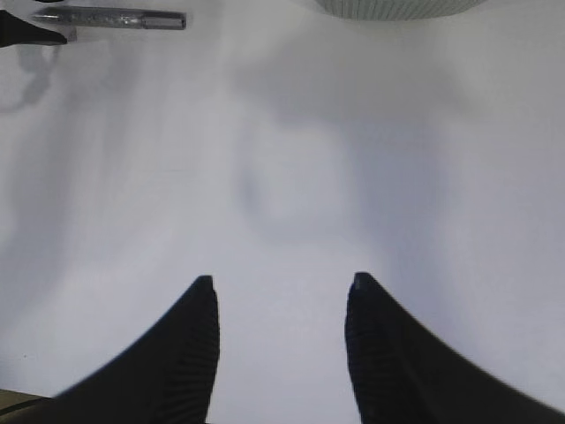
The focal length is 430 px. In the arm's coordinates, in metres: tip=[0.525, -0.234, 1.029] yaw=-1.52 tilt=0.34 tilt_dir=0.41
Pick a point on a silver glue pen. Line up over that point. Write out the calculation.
Silver glue pen: at (57, 15)
Spot straight below the gripper: (309, 194)
Offset right in the picture ≈ -0.208 m
Offset up in the picture ≈ 0.146 m
Picture right, in the arm's axes = (cos(yaw), sin(yaw)) = (cos(-1.52), sin(-1.52)) = (0.051, -0.999)
Picture up, in the arm's axes = (-sin(yaw), cos(yaw)) = (0.999, 0.051)
Move = offset right * picture right + offset up * picture up = -0.208 * (0.051, -0.999) + 0.146 * (0.999, 0.051) = (0.135, 0.215) m
Target = tip + move = (0.525, -0.234) + (0.135, 0.215) = (0.660, -0.019) m
Length of the move = sqrt(0.135^2 + 0.215^2) = 0.254 m
Lined up before moving (within 0.02 m)? 0.254 >= 0.02, so no
